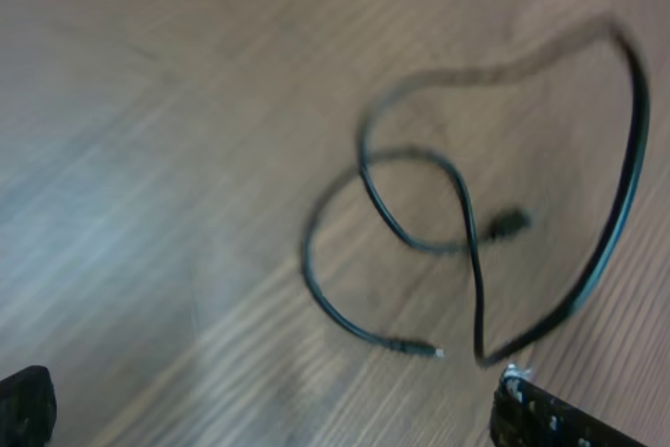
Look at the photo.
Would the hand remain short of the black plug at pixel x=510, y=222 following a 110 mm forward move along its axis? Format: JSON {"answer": true}
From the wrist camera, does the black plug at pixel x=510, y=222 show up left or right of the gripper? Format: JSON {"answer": "right"}
